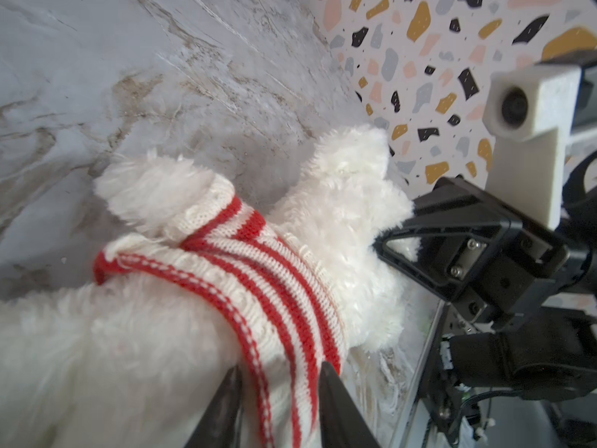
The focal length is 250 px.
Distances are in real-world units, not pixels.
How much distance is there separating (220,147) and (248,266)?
18.2cm

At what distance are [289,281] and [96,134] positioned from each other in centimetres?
17.7

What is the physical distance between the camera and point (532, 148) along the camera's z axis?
0.533 feet

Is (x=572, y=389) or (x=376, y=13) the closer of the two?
(x=572, y=389)

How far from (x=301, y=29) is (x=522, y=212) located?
512 mm

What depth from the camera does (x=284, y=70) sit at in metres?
0.406

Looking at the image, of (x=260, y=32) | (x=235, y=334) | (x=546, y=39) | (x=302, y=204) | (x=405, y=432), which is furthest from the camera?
(x=546, y=39)

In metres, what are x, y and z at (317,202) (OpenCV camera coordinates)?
(0.010, -0.011, 0.149)

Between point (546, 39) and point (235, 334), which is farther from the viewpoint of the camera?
point (546, 39)

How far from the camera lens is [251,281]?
9.6 cm

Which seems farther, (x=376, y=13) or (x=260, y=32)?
(x=376, y=13)

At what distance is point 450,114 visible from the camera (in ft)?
1.928

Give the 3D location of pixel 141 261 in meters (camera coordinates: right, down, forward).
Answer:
(-0.058, 0.013, 0.089)

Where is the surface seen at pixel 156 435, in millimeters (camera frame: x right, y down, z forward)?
(-46, 64, 76)

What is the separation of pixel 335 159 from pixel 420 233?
0.073 meters

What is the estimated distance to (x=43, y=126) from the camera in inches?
6.07

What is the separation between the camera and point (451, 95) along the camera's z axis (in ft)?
1.897

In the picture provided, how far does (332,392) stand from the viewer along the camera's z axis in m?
0.076

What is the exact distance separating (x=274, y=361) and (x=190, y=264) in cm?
4.5

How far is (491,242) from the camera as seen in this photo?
16.8cm

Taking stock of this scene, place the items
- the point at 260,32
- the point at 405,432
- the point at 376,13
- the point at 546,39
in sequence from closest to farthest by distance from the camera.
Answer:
the point at 405,432, the point at 260,32, the point at 546,39, the point at 376,13

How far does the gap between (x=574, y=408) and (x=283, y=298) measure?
89.4 cm

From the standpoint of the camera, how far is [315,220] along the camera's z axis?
0.475ft
